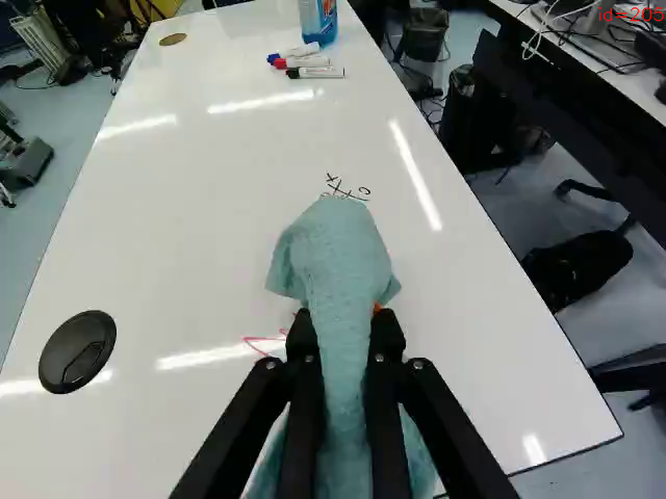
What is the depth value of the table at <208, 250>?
307 mm
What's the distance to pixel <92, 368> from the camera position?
236 mm
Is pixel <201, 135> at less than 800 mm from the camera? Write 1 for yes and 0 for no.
1
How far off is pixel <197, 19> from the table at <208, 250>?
868 mm
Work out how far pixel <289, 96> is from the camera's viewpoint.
477 mm
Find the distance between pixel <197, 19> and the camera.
722 mm
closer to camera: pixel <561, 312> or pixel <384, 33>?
pixel <561, 312>
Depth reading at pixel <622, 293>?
1028 mm
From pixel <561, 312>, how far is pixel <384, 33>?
2140 mm
